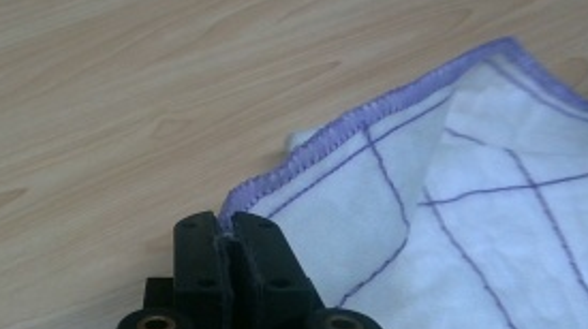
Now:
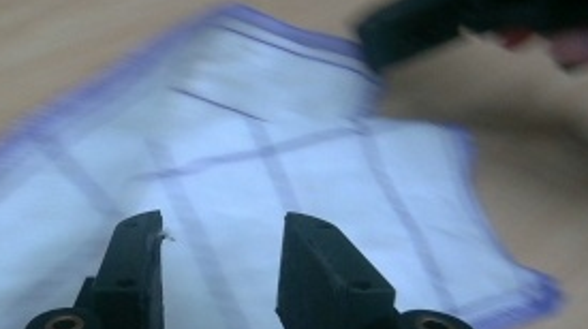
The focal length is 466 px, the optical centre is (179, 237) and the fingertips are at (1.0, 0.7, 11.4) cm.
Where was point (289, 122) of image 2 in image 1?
[545, 156]
